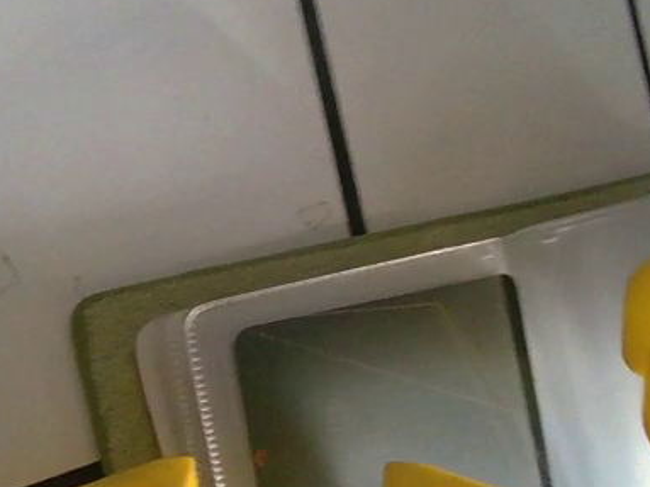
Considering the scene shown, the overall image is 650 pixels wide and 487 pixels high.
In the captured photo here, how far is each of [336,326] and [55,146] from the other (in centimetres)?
5.1

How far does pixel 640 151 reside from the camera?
0.560ft

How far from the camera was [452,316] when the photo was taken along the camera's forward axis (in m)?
0.120

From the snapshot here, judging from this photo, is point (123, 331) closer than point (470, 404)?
Yes

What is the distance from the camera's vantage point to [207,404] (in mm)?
99

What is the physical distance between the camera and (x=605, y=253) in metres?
0.147

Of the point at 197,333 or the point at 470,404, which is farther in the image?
the point at 470,404

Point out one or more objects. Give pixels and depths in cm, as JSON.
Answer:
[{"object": "holder", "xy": [111, 374], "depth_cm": 9.3}, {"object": "silvery grey card", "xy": [401, 399], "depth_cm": 11.3}]

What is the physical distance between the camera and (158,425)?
95mm

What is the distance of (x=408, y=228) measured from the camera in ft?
0.415

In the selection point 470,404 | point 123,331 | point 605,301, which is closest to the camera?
point 123,331

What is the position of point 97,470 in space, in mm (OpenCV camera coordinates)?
(-32, 32, 92)

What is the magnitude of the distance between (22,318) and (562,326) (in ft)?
0.329

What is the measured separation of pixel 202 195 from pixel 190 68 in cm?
2.1

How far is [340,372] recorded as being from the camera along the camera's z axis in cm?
10.8

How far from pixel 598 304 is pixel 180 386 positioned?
3.58 inches

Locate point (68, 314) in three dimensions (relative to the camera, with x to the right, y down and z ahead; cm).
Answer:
(-3.6, 1.0, 9.3)

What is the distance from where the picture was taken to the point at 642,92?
0.571 ft
